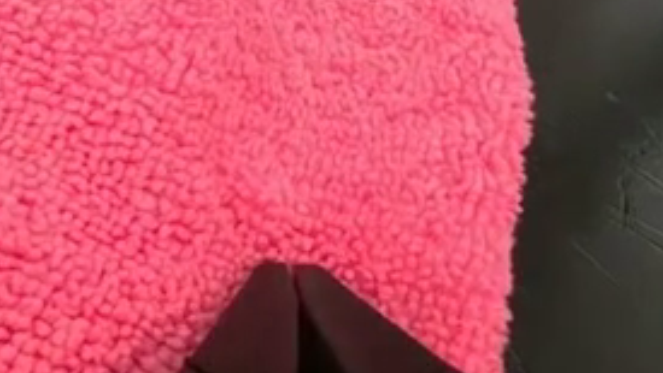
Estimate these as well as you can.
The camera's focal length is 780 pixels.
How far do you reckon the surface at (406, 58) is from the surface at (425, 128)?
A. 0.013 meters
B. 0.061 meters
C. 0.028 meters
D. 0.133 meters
A.
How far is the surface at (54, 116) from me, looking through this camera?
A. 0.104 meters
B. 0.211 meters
A.
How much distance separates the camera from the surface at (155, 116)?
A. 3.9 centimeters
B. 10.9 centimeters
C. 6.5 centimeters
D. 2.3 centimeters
B.
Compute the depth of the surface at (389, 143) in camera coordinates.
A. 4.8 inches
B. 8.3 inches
A.
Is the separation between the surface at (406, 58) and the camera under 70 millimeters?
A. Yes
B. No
B.
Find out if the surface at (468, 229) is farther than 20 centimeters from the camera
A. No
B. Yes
A.
